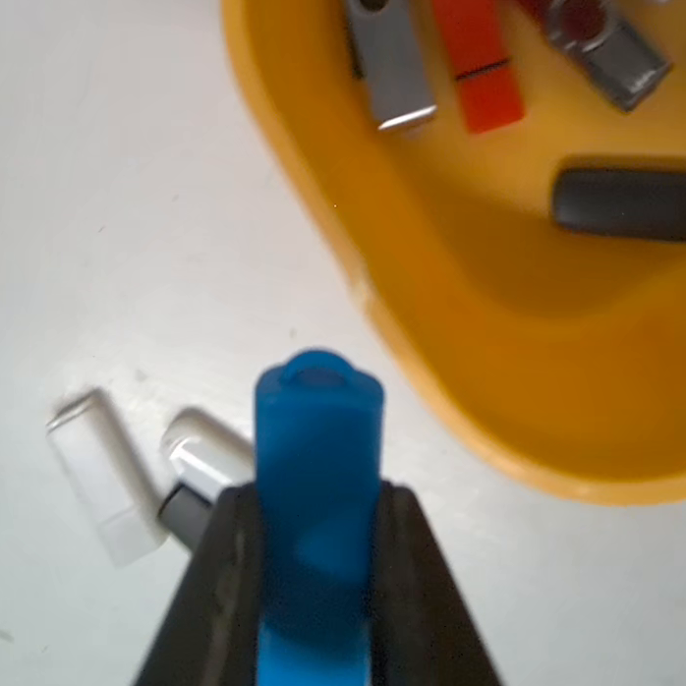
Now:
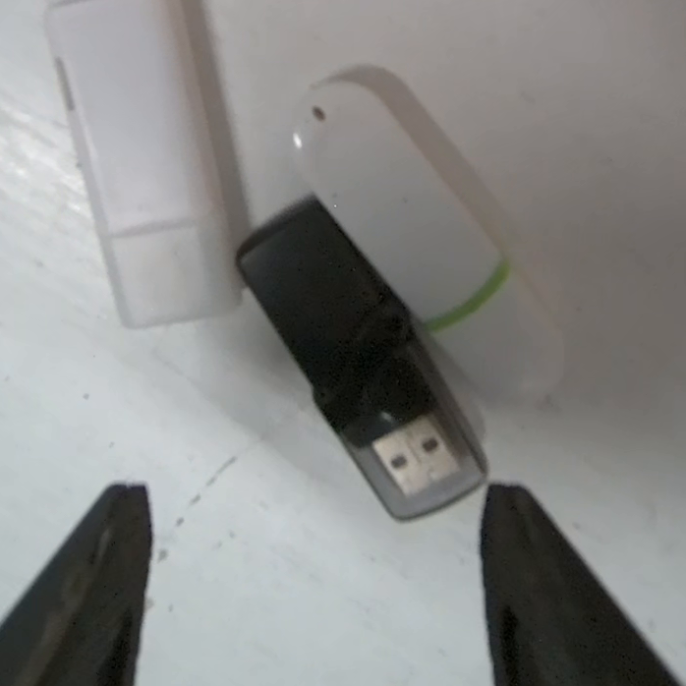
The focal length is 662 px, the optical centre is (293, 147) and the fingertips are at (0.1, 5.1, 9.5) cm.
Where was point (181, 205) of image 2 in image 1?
[126, 502]
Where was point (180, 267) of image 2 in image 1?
[133, 531]
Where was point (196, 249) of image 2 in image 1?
[138, 520]
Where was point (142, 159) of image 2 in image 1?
[104, 486]
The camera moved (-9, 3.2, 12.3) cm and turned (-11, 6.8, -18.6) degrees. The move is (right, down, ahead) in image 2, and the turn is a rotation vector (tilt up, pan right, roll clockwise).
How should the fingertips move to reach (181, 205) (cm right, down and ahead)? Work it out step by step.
Same point in image 1: (126, 502)
Lens distortion: small
With the camera's turn undone = (126, 502) rotated by (11, -6.8, 18.6) degrees = (-28, 286)
Parallax in x = -28 − 181 = -209 px
Pixels from centre = -28 − 293 = -321 px
Depth = (focal length × move right − pixels from centre × move ahead) ÷ parallax = (662 × (-9) − (-321) × 12.3) ÷ (-209) = (-5958 − (-3948.3)) ÷ (-209) = -2009.7 ÷ (-209) = 9.6 cm
Right of the camera = (x − centre x) × depth ÷ focal length = (181 − 293) × 9.6 ÷ 662 = -1.6 cm
Down from the camera = (y − centre y) × depth ÷ focal length = (205 − 147) × 9.6 ÷ 662 = 0.8 cm
From the fingertips = (right, down, depth) − fingertips = (-1.6, 0.8, 9.6) − (0.1, 5.1, 9.5) = (-1.7, -4.3, 0.1) cm
Between the fingers? no
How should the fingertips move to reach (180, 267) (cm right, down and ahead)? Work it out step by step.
Same point in image 1: (133, 531)
Lens distortion: small
With the camera's turn undone = (133, 531) rotated by (11, -6.8, 18.6) degrees = (-28, 313)
Parallax in x = -28 − 180 = -208 px
Pixels from centre = -28 − 293 = -321 px
Depth = (focal length × move right − pixels from centre × move ahead) ÷ parallax = (662 × (-9) − (-321) × 12.3) ÷ (-208) = (-5958 − (-3948.3)) ÷ (-208) = -2009.7 ÷ (-208) = 9.7 cm
Right of the camera ≈ -1.7 cm
Down from the camera ≈ 1.6 cm
From the fingertips = (right, down, depth) − fingertips = (-1.7, 1.6, 9.7) − (0.1, 5.1, 9.5) = (-1.8, -3.5, 0.2) cm
Between the fingers? no
